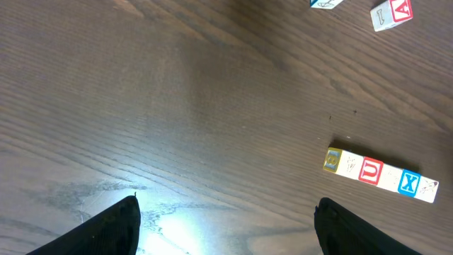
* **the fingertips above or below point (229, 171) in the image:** Below.
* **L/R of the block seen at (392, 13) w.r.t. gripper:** Right.
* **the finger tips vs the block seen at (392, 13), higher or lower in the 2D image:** Lower.
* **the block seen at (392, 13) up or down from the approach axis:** Up.
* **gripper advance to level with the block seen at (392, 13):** 0.242 m.
